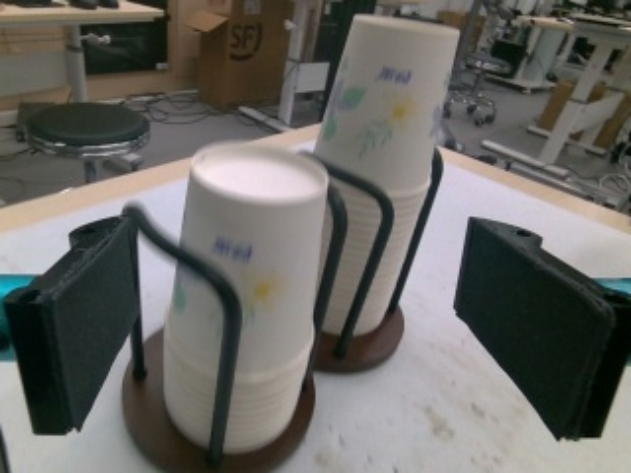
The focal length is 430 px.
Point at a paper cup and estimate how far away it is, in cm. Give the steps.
Position in the image: (379, 131)
Endpoints: (331, 90), (441, 113)
Apparent size = √((441 − 331)² + (113 − 90)²) = 112 px
Physical size ≈ 5.7 cm
Distance = focal length × physical size / apparent size = 430 × 5.7 / 112 = 21.9 cm
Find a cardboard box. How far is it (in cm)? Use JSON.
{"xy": [245, 36], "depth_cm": 246.3}
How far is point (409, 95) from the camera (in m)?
0.205
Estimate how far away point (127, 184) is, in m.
0.477
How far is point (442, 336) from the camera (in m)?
0.309
